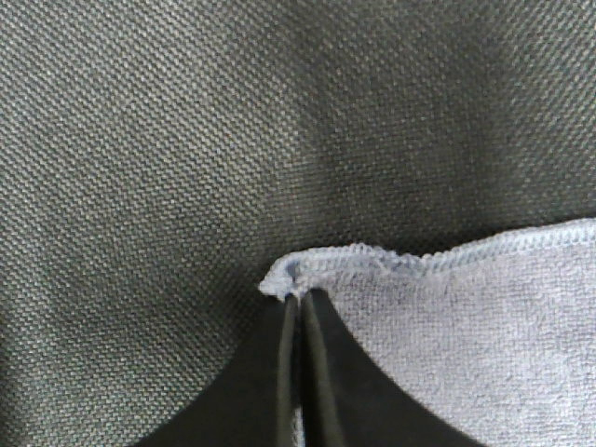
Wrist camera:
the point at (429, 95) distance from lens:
11.4 centimeters
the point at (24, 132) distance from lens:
12.1 centimeters
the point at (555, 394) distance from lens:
11.7 centimeters
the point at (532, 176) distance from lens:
11.5 centimeters
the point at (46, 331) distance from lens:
12.5 centimeters
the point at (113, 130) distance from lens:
11.9 centimeters
